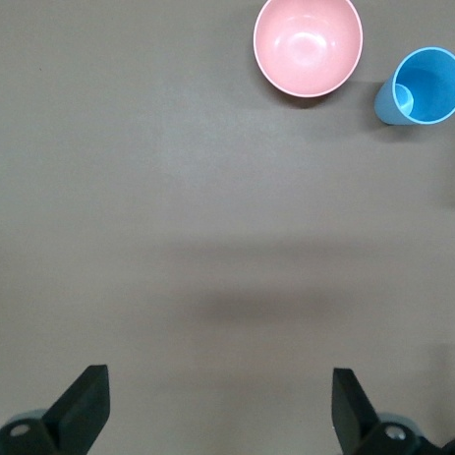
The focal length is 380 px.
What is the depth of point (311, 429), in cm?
60.7
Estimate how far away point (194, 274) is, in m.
0.57
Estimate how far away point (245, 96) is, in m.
0.53
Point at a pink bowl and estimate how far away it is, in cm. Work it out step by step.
Location: (307, 39)
Edge pixels: (254, 48), (361, 48)
Size in the image = 361 - 254 = 107 px
True size ≈ 13.5 cm
Distance = focal length × true size / size in the image = 380 × 13.5 / 107 = 47.9 cm
